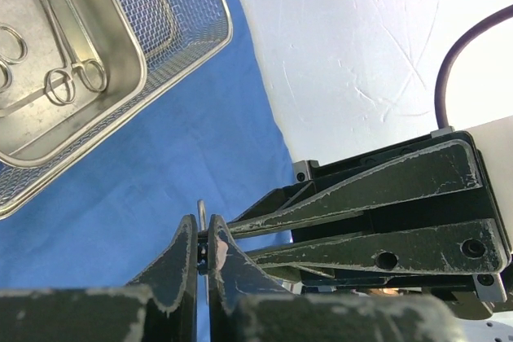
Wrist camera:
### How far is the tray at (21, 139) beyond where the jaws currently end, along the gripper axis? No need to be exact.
10 centimeters.

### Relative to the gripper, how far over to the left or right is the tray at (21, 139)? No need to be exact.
Left by 13 centimeters.

